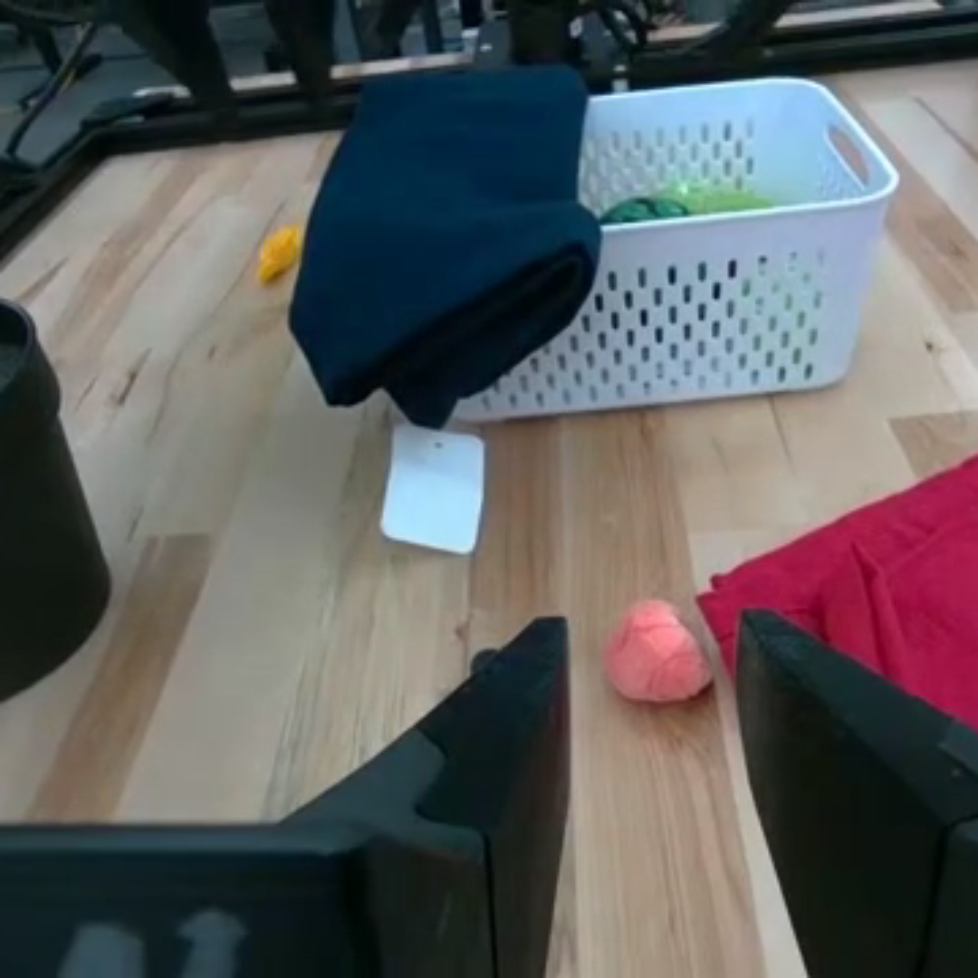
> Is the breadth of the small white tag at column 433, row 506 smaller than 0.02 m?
Nope
